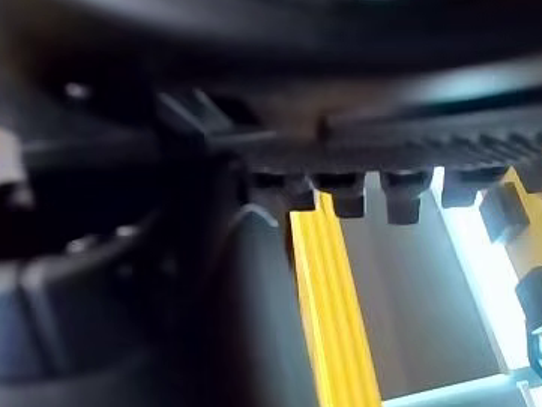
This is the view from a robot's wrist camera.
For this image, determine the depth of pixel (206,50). Somewhere near 2.1 inches.
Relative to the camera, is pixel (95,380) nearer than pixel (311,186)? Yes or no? yes
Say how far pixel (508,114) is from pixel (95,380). About 2.3 inches, straight-line.
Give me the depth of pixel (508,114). About 2.2 inches.
